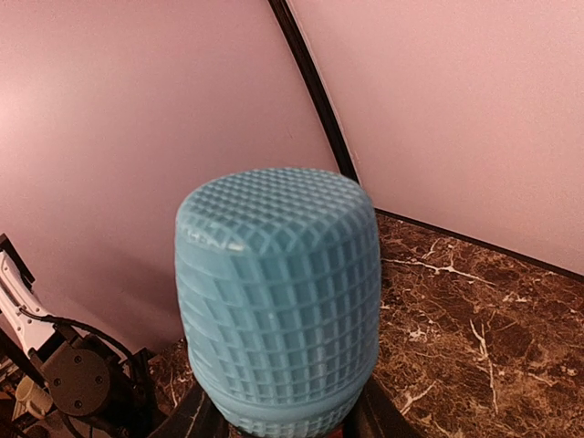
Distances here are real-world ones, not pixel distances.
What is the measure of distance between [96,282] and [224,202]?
0.716 meters

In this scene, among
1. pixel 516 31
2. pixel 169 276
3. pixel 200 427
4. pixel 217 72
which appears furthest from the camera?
pixel 169 276

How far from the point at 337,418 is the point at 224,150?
27.24 inches

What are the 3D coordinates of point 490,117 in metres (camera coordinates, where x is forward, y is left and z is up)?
(0.423, -0.343, 0.170)

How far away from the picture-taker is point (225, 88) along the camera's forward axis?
2.197ft

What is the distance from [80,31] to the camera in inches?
18.85

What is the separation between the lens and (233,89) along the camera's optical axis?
0.678 m

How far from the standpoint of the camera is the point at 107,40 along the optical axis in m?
0.514

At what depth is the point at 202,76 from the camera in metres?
0.636

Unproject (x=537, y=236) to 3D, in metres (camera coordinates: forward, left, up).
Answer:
(0.443, -0.464, -0.031)

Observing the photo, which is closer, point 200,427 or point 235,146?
point 200,427

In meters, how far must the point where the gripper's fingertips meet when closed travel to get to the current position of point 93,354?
0.195

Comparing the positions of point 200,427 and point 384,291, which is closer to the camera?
point 200,427

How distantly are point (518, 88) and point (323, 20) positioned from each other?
0.448 metres

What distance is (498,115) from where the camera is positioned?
0.407 metres

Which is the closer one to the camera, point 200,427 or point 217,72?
point 200,427

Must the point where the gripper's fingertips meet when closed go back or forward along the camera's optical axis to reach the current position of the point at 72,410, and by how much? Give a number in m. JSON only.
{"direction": "forward", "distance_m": 0.074}

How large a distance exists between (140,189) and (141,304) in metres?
0.275

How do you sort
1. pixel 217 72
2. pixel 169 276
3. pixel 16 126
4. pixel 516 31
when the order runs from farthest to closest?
pixel 169 276 → pixel 217 72 → pixel 16 126 → pixel 516 31

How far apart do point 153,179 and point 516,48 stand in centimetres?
71.5

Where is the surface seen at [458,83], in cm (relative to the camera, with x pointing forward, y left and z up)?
(43.9, -29.6, 23.1)

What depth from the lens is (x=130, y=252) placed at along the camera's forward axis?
646 mm

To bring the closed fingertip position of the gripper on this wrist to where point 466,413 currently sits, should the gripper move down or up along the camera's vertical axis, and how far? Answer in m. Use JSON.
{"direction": "down", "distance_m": 0.204}

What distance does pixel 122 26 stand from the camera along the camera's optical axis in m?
0.520

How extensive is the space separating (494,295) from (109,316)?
0.811 meters

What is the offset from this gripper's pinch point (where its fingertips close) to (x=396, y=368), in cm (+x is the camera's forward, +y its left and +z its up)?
(33.0, -17.3, -17.6)

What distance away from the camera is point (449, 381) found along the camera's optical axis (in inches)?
14.28
